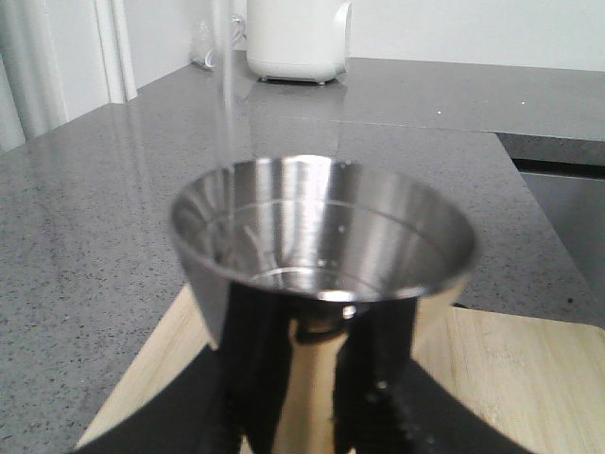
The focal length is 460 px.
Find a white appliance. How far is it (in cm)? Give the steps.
Location: (297, 37)
Edge pixels: (248, 42), (348, 42)
Size in pixels = 348 − 248 = 100 px
Actual size ≈ 20.1 cm
Depth = focal length × actual size / size in pixels = 460 × 20.1 / 100 = 92.5 cm
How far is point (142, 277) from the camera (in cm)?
35.9
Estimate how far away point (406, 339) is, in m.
0.06
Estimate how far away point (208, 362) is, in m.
0.09
